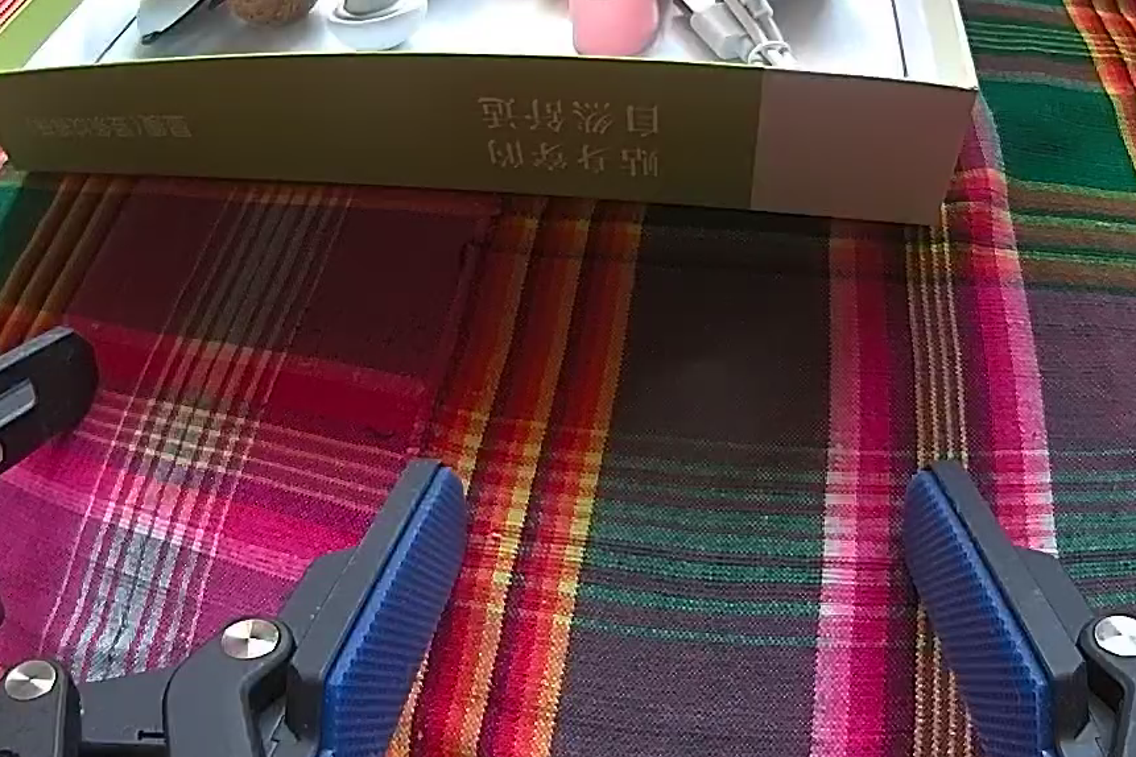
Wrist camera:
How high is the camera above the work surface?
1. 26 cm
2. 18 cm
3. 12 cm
3
